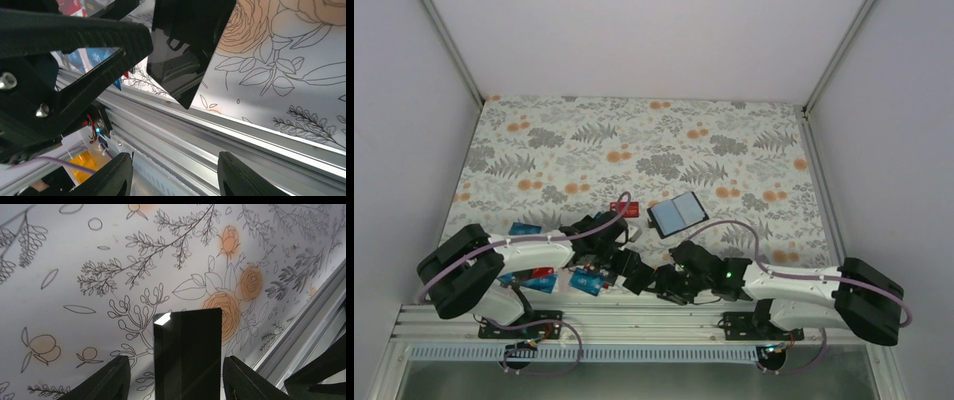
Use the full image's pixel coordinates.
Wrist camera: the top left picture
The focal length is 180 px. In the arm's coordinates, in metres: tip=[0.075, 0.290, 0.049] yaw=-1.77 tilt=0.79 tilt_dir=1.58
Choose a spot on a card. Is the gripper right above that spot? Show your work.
Card: at (179, 69)
Spot straight below the gripper: (223, 122)
Offset right in the picture ≈ -0.039 m
Offset up in the picture ≈ 0.029 m
Picture right, in the arm's axes = (cos(yaw), sin(yaw)) = (cos(-1.77), sin(-1.77)) = (-0.198, -0.980)
Picture up, in the arm's axes = (-sin(yaw), cos(yaw)) = (0.980, -0.198)
Move = offset right × picture right + offset up × picture up = -0.039 × (-0.198, -0.980) + 0.029 × (0.980, -0.198) = (0.036, 0.032) m
Target = tip + move = (0.075, 0.290) + (0.036, 0.032) = (0.111, 0.322) m
Length of the move = √(0.036² + 0.032²) = 0.048 m
Lined up (within 0.02 m)? 0.048 ≥ 0.02, so no
